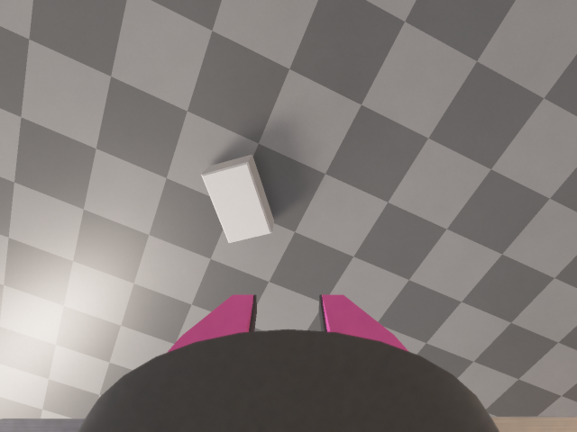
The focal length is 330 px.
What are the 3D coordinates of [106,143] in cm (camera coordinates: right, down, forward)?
(-11.8, -4.7, 21.2)

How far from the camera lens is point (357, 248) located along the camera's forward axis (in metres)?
0.24

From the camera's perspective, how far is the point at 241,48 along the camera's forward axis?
7.37 inches

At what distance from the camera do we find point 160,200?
22.8 cm

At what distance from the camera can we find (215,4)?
0.587 feet

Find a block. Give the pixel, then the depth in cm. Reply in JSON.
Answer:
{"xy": [239, 198], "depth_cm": 20.3}

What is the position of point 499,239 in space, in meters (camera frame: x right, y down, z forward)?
(0.150, 0.017, 0.232)

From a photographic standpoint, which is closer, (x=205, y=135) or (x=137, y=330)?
(x=205, y=135)

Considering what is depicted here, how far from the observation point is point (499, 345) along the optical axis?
0.893 ft

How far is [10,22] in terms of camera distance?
7.30 inches

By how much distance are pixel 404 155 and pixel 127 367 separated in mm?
296

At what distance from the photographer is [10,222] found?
0.24 meters

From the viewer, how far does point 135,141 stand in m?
0.21

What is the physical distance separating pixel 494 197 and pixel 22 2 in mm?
308

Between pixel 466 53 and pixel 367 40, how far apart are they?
5.7cm

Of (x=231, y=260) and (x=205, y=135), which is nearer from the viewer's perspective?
(x=205, y=135)

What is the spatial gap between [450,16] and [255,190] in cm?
14.5

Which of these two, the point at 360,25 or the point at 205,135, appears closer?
the point at 360,25
